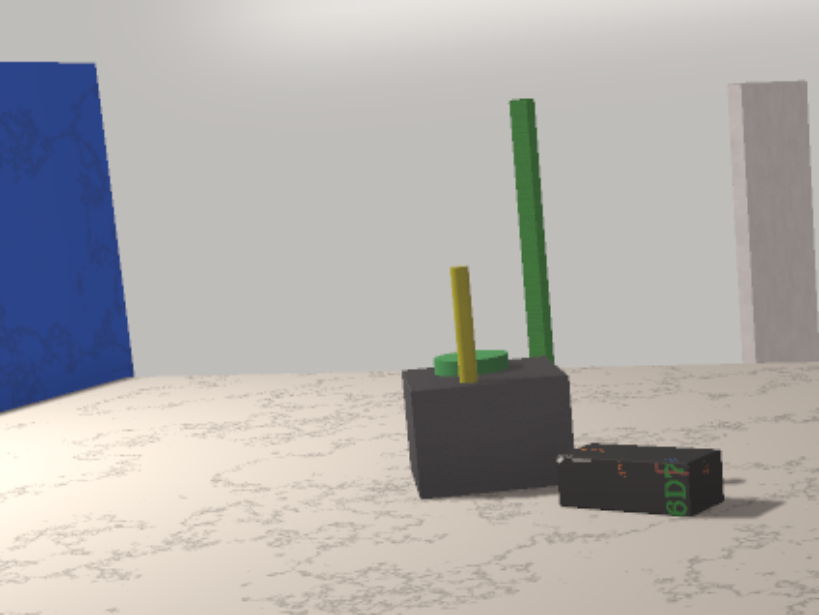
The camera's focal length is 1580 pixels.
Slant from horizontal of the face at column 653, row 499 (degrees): 90
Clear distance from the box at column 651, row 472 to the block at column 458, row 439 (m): 0.026
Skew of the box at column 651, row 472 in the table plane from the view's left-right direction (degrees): 39
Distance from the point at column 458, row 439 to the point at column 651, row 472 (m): 0.122
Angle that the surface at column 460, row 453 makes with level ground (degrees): 90
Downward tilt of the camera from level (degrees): 6
